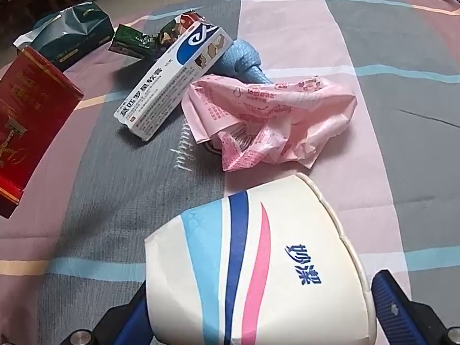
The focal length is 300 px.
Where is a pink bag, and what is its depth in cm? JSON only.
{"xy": [274, 121], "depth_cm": 21.6}
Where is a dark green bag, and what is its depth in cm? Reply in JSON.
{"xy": [67, 35], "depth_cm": 31.2}
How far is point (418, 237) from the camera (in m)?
0.202
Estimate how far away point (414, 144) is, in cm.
24.4
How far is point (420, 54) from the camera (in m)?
0.314
